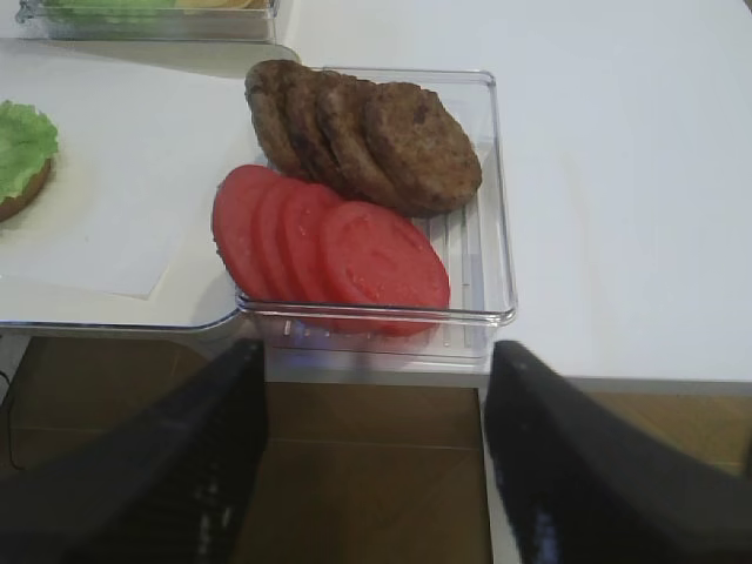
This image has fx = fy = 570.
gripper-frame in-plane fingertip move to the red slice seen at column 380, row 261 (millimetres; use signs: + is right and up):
(2, -42)
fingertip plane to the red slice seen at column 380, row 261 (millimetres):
178
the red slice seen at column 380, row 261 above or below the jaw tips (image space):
above
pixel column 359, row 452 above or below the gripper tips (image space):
below
